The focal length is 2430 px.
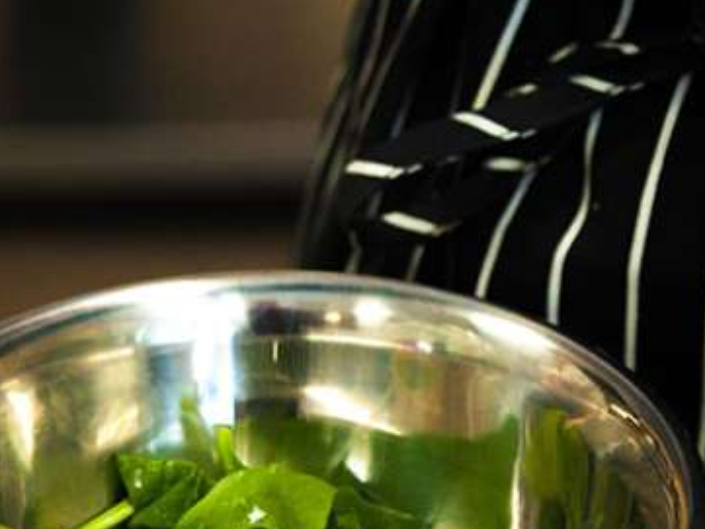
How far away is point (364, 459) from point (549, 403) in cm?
7

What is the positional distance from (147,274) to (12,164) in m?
0.16

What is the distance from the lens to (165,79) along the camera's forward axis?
2214 millimetres

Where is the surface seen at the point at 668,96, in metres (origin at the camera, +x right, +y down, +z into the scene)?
(0.13, -0.07, 1.00)

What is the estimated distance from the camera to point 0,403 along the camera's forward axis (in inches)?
30.8

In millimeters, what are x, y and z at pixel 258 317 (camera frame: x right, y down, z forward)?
(-31, 18, 814)

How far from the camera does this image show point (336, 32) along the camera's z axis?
2.23m

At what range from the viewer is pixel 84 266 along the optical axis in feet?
7.28

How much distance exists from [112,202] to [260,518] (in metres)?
1.59

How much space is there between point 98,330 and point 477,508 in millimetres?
139

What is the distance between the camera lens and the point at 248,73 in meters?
2.21

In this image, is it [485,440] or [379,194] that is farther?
[379,194]

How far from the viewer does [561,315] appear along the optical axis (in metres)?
0.99

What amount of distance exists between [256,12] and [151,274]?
272mm

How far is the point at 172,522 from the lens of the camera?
771mm

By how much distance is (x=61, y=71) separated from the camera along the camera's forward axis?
2.23 m

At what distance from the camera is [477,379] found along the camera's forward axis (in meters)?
0.80

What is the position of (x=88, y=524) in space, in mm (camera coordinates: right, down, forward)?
(-85, 84, 786)

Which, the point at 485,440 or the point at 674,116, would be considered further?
the point at 674,116

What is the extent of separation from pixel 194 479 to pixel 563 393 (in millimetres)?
122
